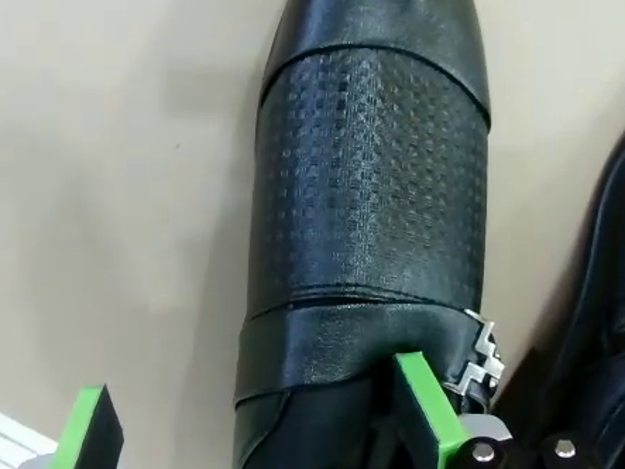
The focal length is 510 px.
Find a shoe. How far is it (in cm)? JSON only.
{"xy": [367, 242], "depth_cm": 13.8}
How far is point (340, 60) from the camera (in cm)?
14.4
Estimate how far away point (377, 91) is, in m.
0.141
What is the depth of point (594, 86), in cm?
19.2
